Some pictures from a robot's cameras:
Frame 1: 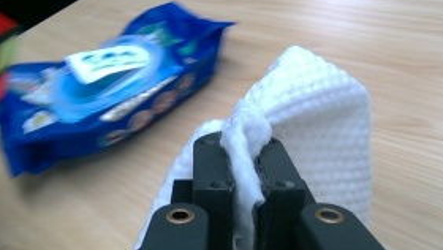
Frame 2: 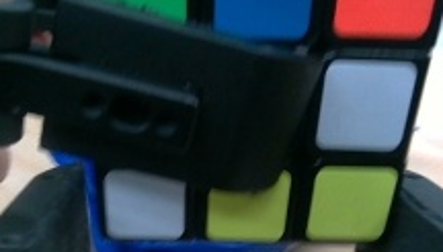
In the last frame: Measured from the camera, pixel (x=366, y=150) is 9.0 centimeters away.
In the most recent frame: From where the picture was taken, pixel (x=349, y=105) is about 8.6 centimeters away.
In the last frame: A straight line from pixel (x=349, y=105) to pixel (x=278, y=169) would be 3.0 centimeters long.
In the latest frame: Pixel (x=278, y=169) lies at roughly 6.2 centimeters from the camera.
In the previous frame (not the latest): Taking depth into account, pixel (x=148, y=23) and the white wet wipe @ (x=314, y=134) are 27.3 centimeters apart.
